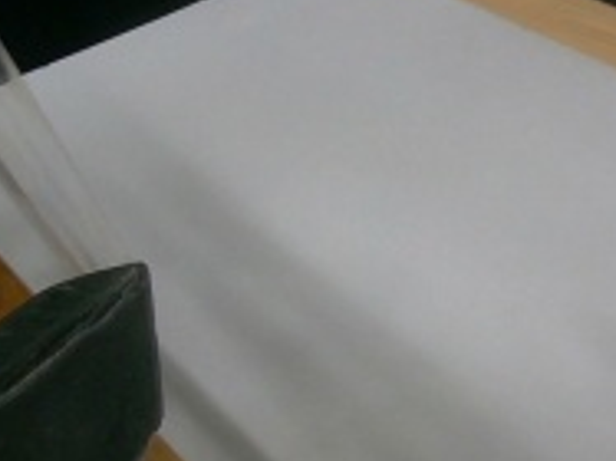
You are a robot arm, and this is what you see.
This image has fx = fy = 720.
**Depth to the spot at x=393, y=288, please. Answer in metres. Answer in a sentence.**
It's about 0.325 m away.

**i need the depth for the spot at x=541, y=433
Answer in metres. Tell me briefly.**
Roughly 0.261 m from the viewpoint.

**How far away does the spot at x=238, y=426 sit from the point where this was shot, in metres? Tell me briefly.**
About 0.288 m from the camera.

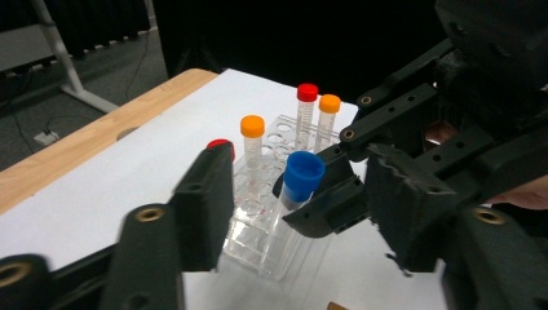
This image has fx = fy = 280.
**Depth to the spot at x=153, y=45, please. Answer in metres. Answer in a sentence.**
It's about 2.212 m away.

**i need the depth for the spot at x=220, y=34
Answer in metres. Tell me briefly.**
Roughly 1.270 m from the viewpoint.

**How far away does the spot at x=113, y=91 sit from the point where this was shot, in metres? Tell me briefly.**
About 1.672 m from the camera.

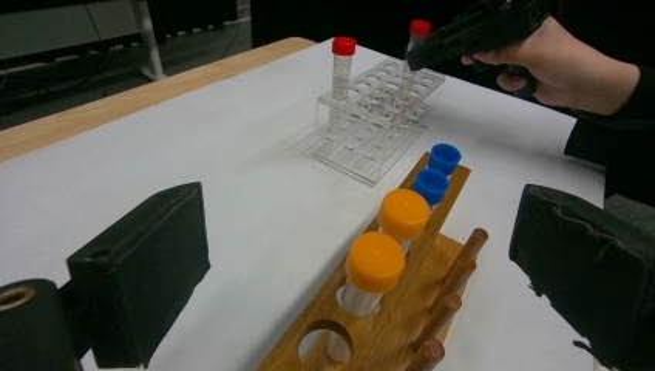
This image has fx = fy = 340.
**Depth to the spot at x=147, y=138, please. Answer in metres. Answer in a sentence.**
It's about 0.371 m away.

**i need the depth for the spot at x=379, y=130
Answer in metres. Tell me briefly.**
Roughly 0.318 m from the viewpoint.

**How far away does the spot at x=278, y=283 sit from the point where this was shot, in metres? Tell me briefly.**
About 0.253 m from the camera.

